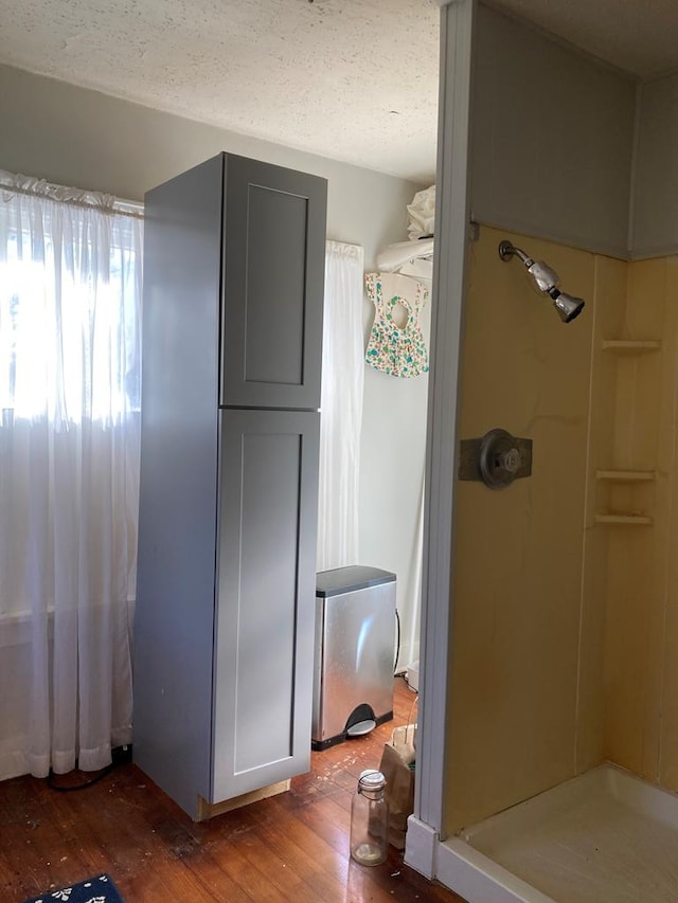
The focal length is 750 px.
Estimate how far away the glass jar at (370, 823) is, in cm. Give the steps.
Edges: (370, 769), (367, 866)
Real size ≈ 29.1 cm
Apparent size = √((370 - 367)² + (866 - 769)²) = 97 px
Distance = focal length · real size / apparent size = 750 · 29.1 / 97 = 225.0 cm
